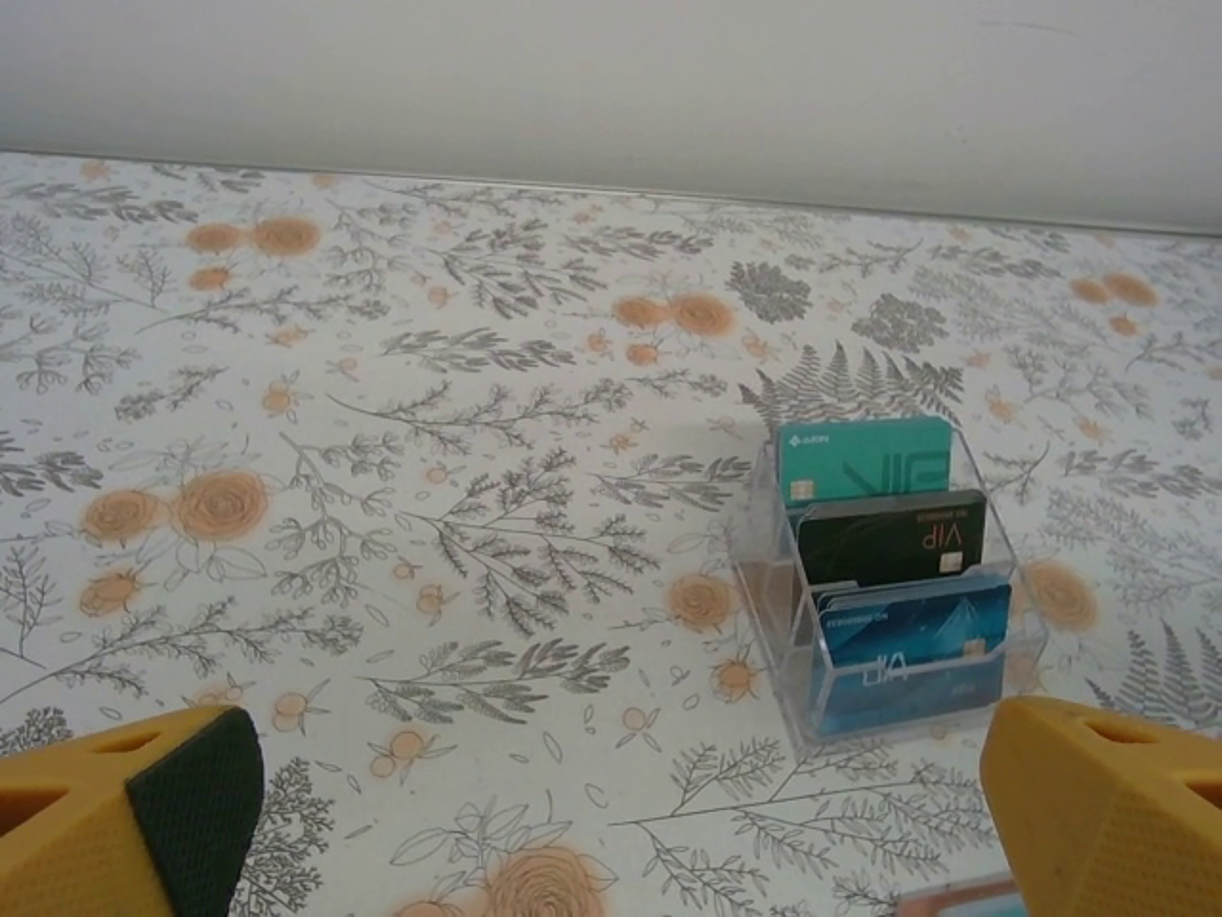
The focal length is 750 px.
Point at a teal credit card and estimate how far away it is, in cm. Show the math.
Position in the image: (842, 459)
Opposite edges: (863, 421), (866, 496)
Size in the image = √((866 - 863)² + (496 - 421)²) = 75 px
True size ≈ 3.3 cm
Depth = focal length · true size / size in the image = 750 · 3.3 / 75 = 33.0 cm
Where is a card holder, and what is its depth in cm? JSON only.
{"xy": [833, 698], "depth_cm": 29.8}
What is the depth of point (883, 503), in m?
0.320
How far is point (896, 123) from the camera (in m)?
0.598
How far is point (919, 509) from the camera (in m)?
0.319
